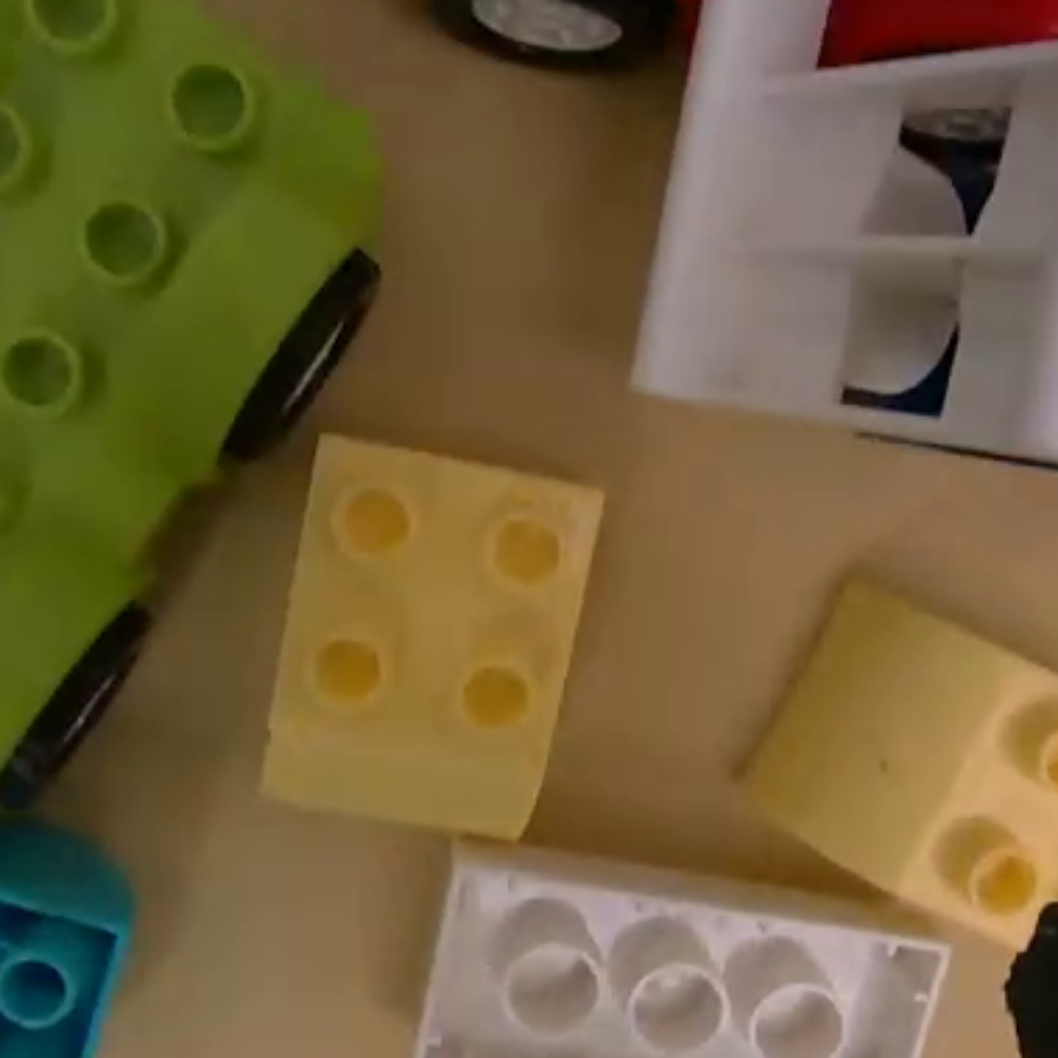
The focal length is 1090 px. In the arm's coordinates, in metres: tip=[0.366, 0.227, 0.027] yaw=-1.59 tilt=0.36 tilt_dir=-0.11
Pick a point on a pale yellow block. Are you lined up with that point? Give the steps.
Pale yellow block: pixel (436, 635)
Going straight down, the gripper lands at: (477, 829)
Gap right in the image ≈ -0.004 m
Gap up in the image ≈ 0.025 m
Image right, in the arm's axes = (cos(yaw), sin(yaw)) = (cos(-1.59), sin(-1.59)) = (-0.019, -1.000)
Image up, in the arm's axes = (-sin(yaw), cos(yaw)) = (1.000, -0.019)
Move = gap right · image right + gap up · image up = -0.004 · (-0.019, -1.000) + 0.025 · (1.000, -0.019) = (0.025, 0.004) m
Goal = tip + move = (0.366, 0.227) + (0.025, 0.004) = (0.391, 0.231) m
Length of the move = √(0.025² + 0.004²) = 0.025 m
Lined up (within 0.02 m)? 0.025 ≥ 0.02, so no
